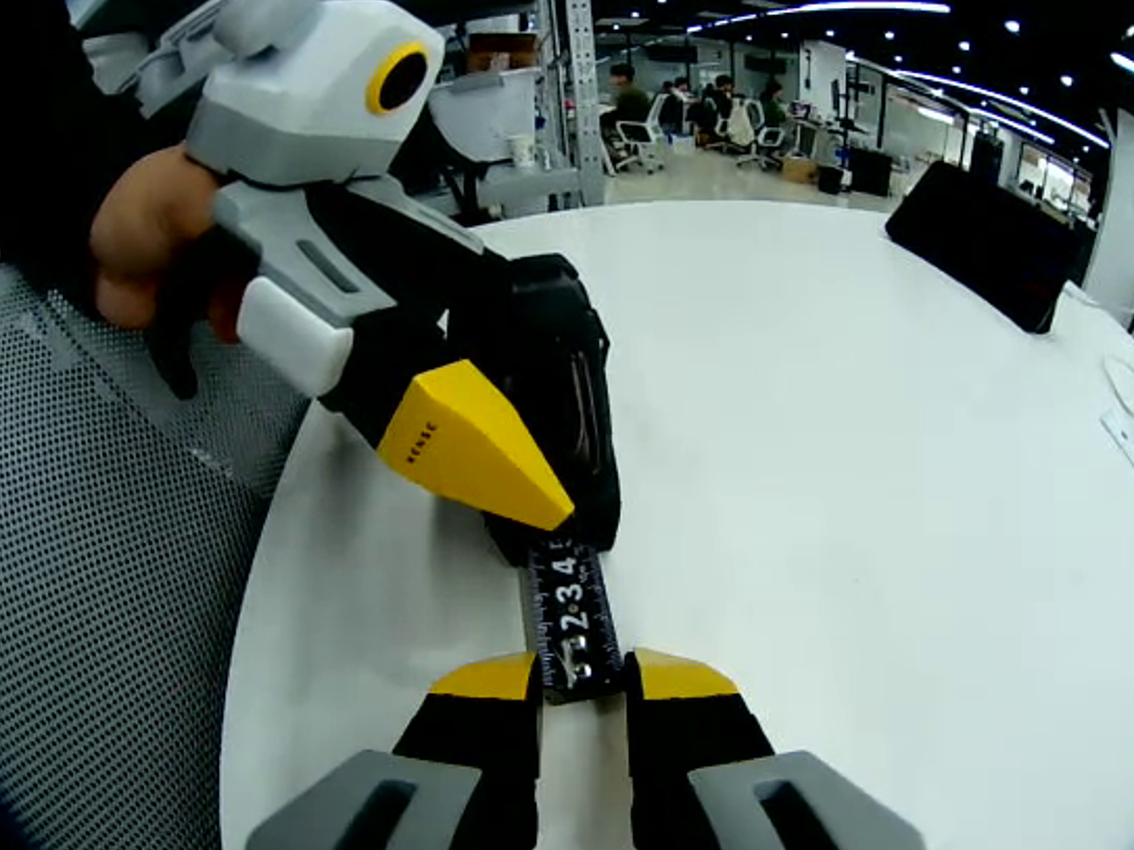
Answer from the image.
A gripper closing on the tape measure needs an opening of about 2 centimeters.
In camera coordinates, the tape measure has a depth of 13 centimeters.
